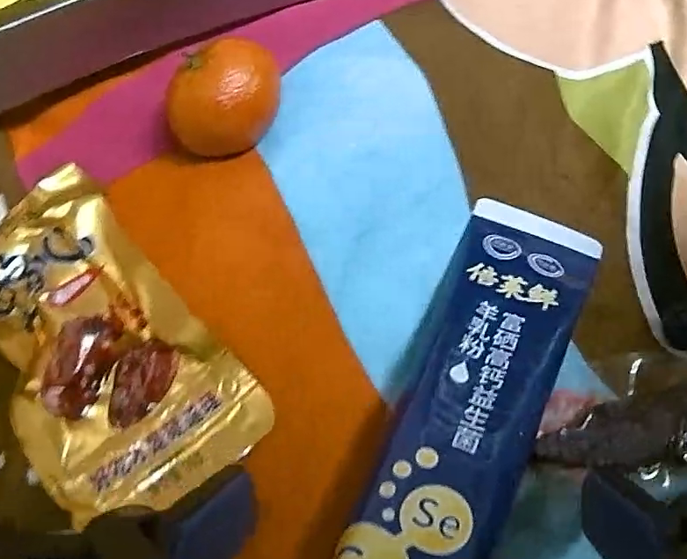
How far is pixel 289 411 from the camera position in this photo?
0.560ft

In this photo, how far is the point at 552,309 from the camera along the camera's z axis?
0.175 metres

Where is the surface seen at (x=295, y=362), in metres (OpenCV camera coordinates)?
(-0.013, 0.022, 0.177)

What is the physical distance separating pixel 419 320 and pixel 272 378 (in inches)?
1.80

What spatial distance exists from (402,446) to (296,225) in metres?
0.073

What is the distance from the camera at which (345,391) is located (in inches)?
6.90

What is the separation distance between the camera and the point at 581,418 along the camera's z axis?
165mm

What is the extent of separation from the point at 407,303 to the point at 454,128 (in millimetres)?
65

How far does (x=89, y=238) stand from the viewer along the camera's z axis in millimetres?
179

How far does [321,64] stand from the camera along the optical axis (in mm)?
211

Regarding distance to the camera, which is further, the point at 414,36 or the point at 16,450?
the point at 414,36

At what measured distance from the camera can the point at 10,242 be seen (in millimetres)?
170

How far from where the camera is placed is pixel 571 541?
14.8 cm

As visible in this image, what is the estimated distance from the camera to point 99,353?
0.164 m

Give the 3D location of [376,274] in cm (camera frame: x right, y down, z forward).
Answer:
(1.0, -0.2, 19.1)

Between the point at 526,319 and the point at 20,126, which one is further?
the point at 20,126

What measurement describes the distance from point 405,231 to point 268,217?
0.137 feet

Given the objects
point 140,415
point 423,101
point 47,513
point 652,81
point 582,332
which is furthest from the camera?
point 652,81

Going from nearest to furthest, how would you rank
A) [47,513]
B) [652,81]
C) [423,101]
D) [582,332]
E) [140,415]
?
[47,513], [140,415], [582,332], [423,101], [652,81]

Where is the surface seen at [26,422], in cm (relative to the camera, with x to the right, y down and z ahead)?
(-8.2, 3.5, 15.1)

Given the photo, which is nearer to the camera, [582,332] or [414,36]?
[582,332]

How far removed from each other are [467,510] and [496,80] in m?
0.154

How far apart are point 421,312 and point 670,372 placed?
77 mm
